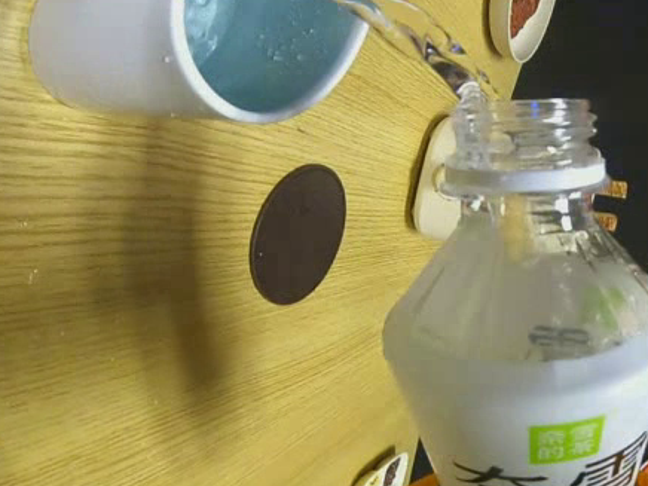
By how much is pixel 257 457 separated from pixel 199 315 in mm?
135

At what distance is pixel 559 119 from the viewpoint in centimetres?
7.3

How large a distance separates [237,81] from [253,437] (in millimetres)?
256

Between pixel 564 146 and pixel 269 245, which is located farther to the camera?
pixel 269 245

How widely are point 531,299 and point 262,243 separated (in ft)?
0.73

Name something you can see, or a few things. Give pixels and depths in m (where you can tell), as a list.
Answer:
- cup (201, 8): 0.158 m
- clear stream (402, 23)
- table (67, 312)

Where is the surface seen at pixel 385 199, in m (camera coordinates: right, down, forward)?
(0.049, -0.040, 0.394)

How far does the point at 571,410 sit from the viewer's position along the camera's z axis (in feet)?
0.21

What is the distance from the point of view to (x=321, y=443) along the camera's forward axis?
386 millimetres

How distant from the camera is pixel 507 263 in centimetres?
7.7

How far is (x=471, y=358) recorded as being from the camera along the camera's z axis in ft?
0.23

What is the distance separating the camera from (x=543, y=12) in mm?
562

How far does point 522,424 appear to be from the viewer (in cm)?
6.8

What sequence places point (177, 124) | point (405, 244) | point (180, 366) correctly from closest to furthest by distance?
point (177, 124), point (180, 366), point (405, 244)

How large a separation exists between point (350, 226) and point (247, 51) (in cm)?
22.0

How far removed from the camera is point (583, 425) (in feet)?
0.21

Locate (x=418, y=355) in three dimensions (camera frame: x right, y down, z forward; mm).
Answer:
(15, 22, 80)

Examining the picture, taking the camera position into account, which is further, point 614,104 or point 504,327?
point 614,104
